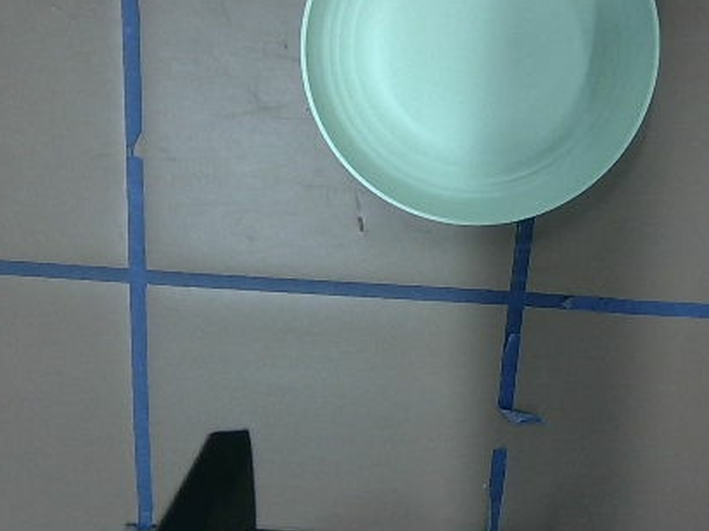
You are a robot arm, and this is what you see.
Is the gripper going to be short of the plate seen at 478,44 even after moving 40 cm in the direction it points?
No.
